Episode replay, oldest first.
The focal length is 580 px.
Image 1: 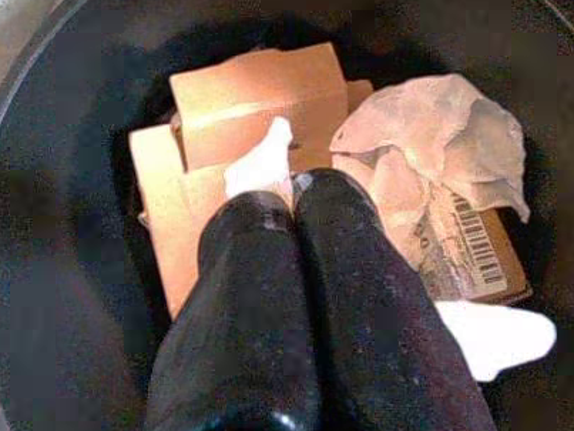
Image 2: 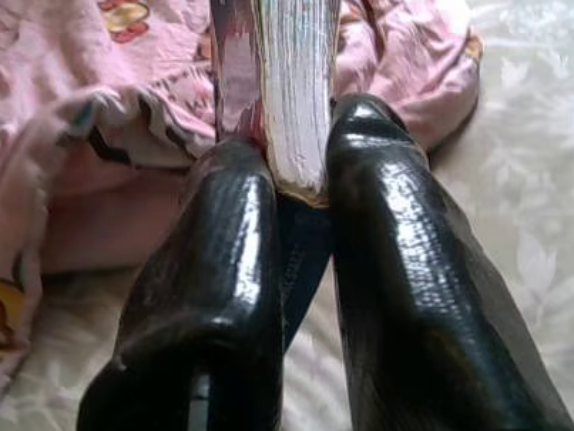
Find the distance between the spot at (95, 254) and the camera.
~38.9 centimetres
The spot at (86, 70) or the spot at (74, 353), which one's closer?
the spot at (74, 353)
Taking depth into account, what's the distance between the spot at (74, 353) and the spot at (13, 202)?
~9.9 centimetres
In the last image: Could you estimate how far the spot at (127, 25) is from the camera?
~64.2 centimetres
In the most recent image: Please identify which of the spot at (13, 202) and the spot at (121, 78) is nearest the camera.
the spot at (13, 202)
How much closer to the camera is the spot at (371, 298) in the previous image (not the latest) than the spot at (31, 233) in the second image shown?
28.1 centimetres
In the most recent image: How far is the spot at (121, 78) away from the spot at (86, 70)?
~5.0 centimetres
